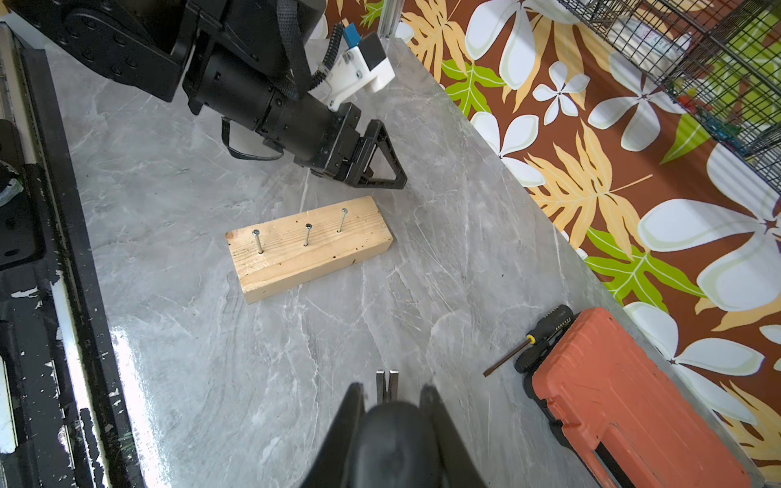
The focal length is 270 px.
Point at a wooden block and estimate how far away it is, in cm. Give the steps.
Location: (289, 265)
Endpoints: (235, 268), (385, 222)
Span in the image = sqrt((385 - 235)^2 + (268 - 222)^2) = 157 px
Physical span ≈ 20.0 cm
Distance from the camera = focal length * physical span / span in the image = 270 * 20.0 / 157 = 34.4 cm
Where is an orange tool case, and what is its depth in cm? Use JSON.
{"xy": [630, 424], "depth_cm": 35.0}
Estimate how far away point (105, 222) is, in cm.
33.5
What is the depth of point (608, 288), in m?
0.563
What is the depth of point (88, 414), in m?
0.256
